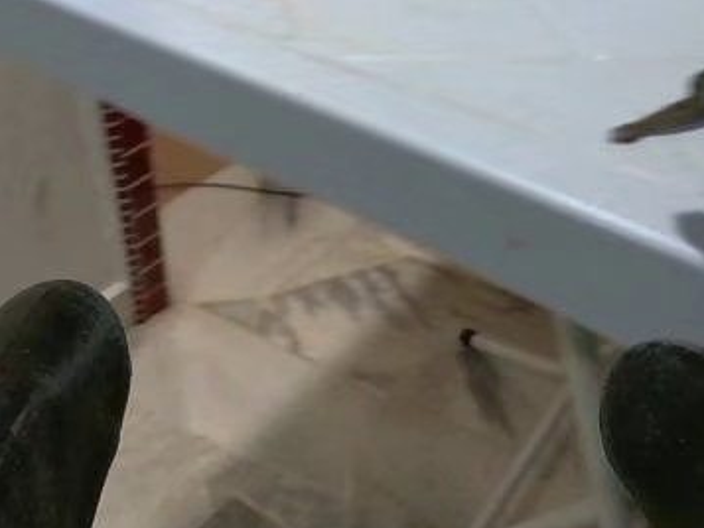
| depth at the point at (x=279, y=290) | 123 centimetres |
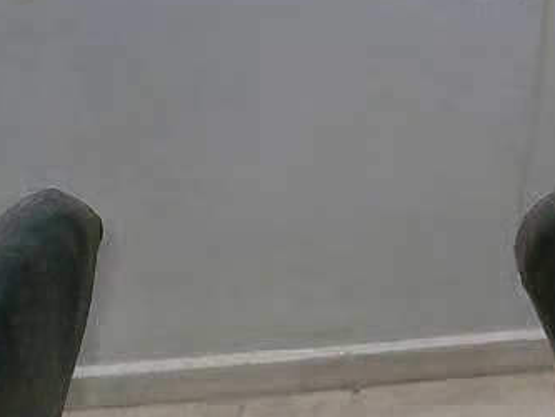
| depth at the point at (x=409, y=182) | 82 centimetres |
